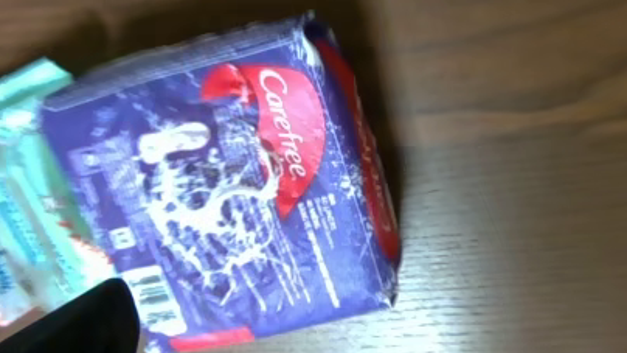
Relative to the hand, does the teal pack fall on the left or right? left
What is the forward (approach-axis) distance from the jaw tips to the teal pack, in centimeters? around 11.3cm
